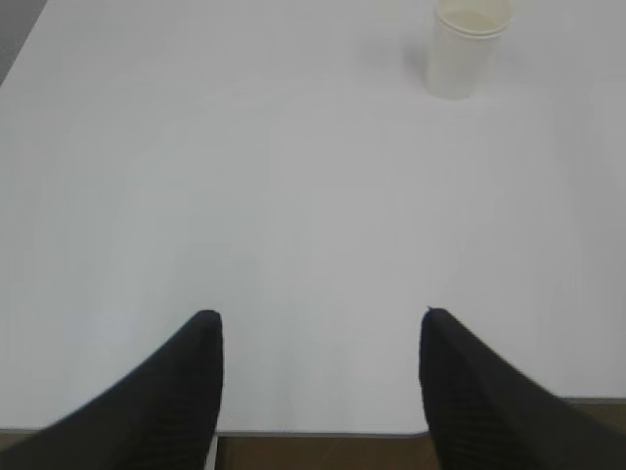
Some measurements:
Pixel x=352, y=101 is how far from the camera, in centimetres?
48.3 centimetres
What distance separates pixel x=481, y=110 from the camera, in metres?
0.482 metres
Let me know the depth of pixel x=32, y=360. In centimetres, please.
32.7 centimetres
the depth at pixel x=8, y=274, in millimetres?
363 millimetres
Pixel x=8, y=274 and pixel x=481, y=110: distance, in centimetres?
44.0 centimetres
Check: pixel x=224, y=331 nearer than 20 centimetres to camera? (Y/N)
N
